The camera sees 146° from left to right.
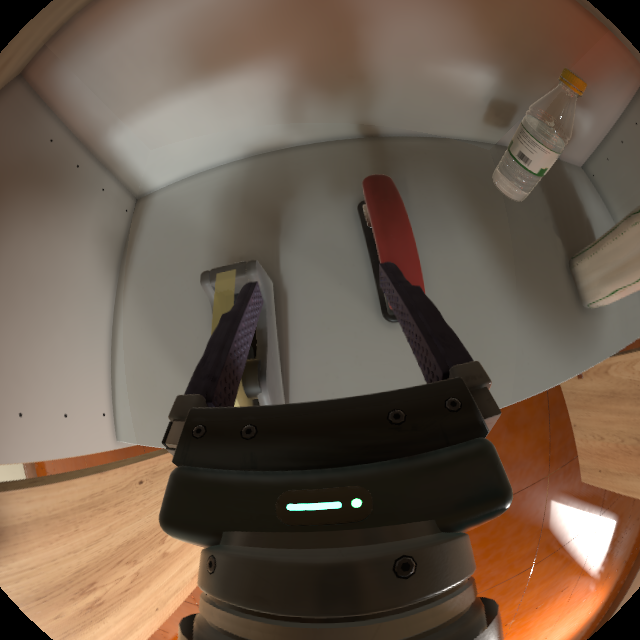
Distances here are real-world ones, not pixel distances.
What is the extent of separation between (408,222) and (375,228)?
0.031 metres

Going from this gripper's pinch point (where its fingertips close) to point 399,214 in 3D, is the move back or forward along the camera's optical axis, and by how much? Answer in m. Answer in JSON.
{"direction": "forward", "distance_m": 0.037}

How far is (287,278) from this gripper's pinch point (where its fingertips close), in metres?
0.103

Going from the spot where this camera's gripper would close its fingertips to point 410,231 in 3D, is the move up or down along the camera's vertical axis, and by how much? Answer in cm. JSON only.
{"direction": "up", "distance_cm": 5.3}

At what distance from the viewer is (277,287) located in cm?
26.0

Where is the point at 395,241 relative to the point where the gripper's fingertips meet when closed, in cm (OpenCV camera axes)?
(6.5, -4.2, 3.5)

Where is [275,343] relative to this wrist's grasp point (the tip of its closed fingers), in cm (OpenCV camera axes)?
(-4.1, 4.7, 6.5)

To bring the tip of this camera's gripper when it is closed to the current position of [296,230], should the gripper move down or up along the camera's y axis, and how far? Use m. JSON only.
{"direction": "up", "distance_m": 0.078}

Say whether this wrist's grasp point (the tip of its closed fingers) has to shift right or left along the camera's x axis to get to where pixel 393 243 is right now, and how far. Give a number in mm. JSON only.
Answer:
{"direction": "right", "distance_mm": 63}

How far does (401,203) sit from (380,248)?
2.04 inches

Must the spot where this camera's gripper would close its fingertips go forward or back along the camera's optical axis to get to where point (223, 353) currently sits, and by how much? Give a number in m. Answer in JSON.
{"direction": "back", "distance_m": 0.063}

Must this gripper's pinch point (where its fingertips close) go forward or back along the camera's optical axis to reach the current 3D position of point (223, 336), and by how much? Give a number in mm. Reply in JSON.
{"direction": "back", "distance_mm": 54}

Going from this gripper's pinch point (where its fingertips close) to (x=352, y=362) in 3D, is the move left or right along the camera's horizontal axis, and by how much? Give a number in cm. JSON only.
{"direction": "right", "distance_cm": 3.1}

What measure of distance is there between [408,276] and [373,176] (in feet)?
0.359

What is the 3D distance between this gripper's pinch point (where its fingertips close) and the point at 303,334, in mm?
90

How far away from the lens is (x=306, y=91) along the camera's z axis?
0.225 metres

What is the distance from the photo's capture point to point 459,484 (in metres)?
0.037

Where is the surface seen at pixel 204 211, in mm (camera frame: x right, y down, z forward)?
(-160, -150, 300)

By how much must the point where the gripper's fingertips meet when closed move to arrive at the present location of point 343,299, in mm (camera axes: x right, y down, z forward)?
(24, 5, 84)

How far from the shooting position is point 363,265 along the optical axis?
257 millimetres
